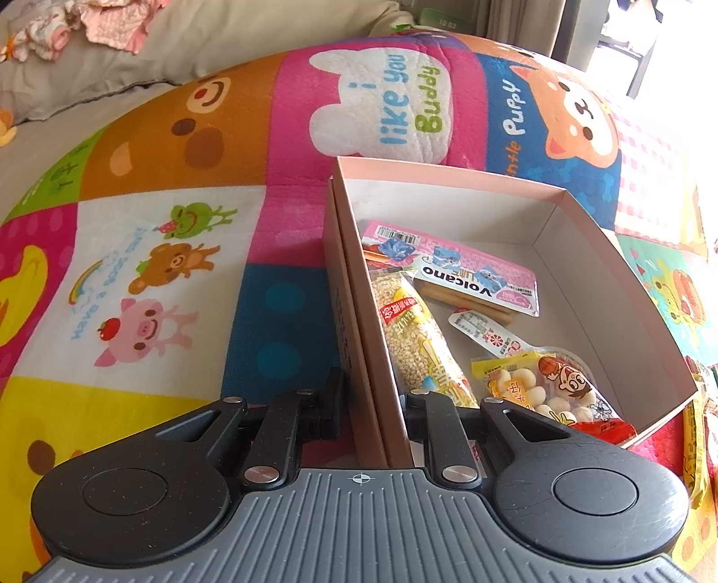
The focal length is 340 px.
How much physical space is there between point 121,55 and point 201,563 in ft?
3.593

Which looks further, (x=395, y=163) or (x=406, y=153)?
(x=406, y=153)

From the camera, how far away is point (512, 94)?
0.886 feet

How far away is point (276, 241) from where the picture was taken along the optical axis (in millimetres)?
229

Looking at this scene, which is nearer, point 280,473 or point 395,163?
point 280,473

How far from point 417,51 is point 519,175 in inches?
6.43

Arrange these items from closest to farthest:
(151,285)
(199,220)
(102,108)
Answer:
(151,285) < (199,220) < (102,108)

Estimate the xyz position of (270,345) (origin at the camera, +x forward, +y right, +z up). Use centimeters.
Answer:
(17.6, -4.8, -2.6)

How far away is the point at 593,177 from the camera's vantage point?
0.977ft

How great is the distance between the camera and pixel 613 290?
0.187 meters

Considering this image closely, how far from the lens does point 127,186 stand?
0.238m

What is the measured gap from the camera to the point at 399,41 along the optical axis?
0.281m

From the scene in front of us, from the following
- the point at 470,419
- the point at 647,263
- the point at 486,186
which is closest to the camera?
the point at 470,419

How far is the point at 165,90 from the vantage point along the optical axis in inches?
25.04

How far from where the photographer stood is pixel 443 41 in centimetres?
29.9

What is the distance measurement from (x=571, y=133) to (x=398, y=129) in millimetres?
201

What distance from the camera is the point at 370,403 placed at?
108 mm

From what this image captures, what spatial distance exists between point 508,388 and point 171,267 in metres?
0.223

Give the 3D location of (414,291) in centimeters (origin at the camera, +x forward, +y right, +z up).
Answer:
(18.4, 3.0, 0.3)

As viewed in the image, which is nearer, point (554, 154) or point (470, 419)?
point (470, 419)

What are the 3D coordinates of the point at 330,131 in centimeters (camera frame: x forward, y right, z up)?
(26.0, -2.6, 14.0)

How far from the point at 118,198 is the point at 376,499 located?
31.6 cm

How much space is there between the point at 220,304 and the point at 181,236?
90 millimetres
